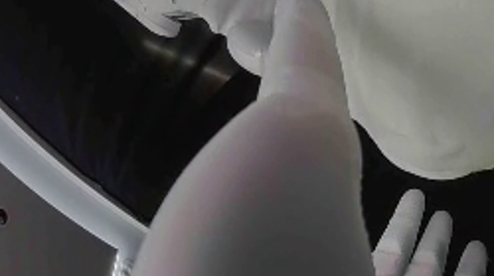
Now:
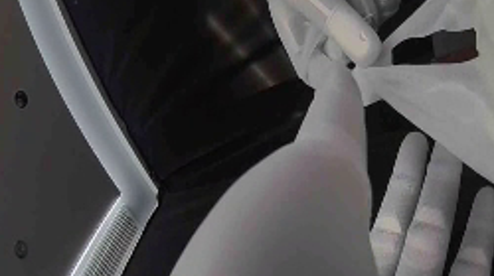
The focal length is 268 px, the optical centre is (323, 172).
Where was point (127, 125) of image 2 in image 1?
[102, 184]
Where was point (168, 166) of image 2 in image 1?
[153, 202]
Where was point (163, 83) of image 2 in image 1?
[122, 130]
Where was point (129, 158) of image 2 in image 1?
[114, 213]
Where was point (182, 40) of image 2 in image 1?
[128, 82]
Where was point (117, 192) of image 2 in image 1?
[114, 250]
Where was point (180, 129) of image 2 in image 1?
[151, 162]
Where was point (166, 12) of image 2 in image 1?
[105, 64]
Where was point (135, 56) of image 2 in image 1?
[89, 118]
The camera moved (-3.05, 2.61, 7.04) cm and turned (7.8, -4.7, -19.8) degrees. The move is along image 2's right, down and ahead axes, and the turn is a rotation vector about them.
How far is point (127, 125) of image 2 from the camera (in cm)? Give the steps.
In image 1: (102, 184)
Lens distortion: too large to triangulate
Depth ≈ 126.8 cm
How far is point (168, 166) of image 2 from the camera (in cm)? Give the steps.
In image 1: (153, 202)
Lens distortion: too large to triangulate
Depth ≈ 140.2 cm
